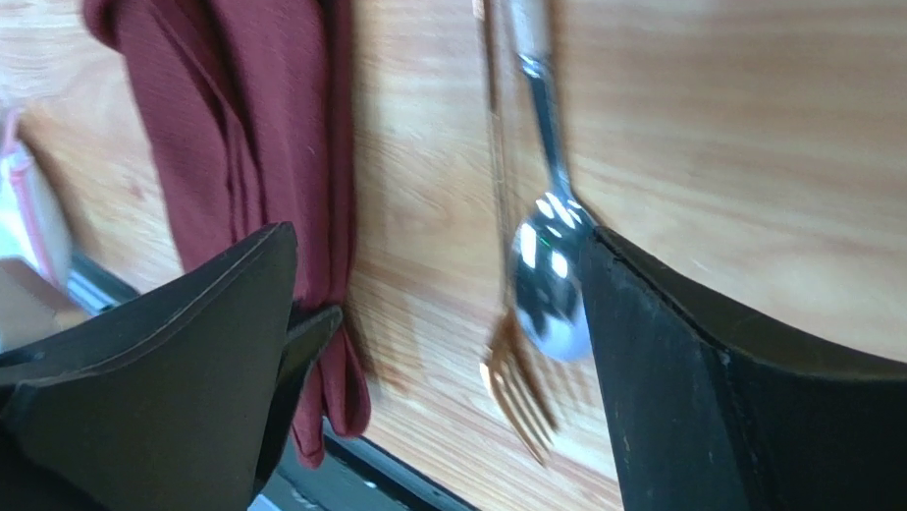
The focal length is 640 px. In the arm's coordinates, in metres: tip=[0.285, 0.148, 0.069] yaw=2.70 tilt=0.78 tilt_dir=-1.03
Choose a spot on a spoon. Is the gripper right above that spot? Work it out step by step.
Spoon: pixel (551, 236)
Going straight down, the gripper lands at: (555, 154)
Offset right in the image ≈ 0.003 m
Offset up in the image ≈ -0.026 m
Image right, in the arm's axes = (cos(yaw), sin(yaw)) = (cos(2.70), sin(2.70)) = (-0.904, 0.427)
Image up, in the arm's axes = (-sin(yaw), cos(yaw)) = (-0.427, -0.904)
Move = offset right · image right + offset up · image up = 0.003 · (-0.904, 0.427) + (-0.026) · (-0.427, -0.904) = (0.008, 0.025) m
Target = tip + move = (0.285, 0.148) + (0.008, 0.025) = (0.293, 0.173) m
Distance to move = √(0.008² + 0.025²) = 0.026 m
Lined up (within 0.02 m)? 0.026 ≥ 0.02, so no
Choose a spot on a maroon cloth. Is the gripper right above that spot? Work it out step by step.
Maroon cloth: pixel (215, 2)
Going straight down, the gripper lands at: (555, 154)
Offset right in the image ≈ -0.154 m
Offset up in the image ≈ 0.024 m
Image right, in the arm's axes = (cos(yaw), sin(yaw)) = (cos(2.70), sin(2.70)) = (-0.904, 0.427)
Image up, in the arm's axes = (-sin(yaw), cos(yaw)) = (-0.427, -0.904)
Move = offset right · image right + offset up · image up = -0.154 · (-0.904, 0.427) + 0.024 · (-0.427, -0.904) = (0.129, -0.087) m
Target = tip + move = (0.285, 0.148) + (0.129, -0.087) = (0.414, 0.061) m
Distance to move = √(0.129² + (-0.087)²) = 0.156 m
Lined up (within 0.02 m)? 0.156 ≥ 0.02, so no
